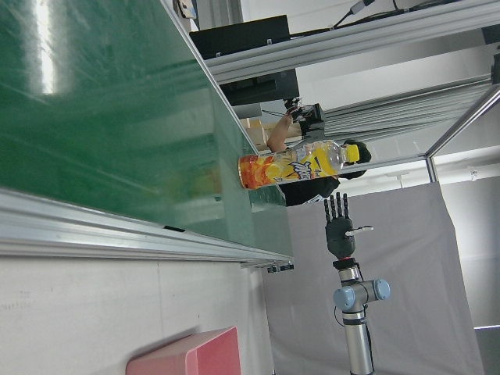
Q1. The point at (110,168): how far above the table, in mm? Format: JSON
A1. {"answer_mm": 0}

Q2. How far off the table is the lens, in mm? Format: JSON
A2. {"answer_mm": 122}

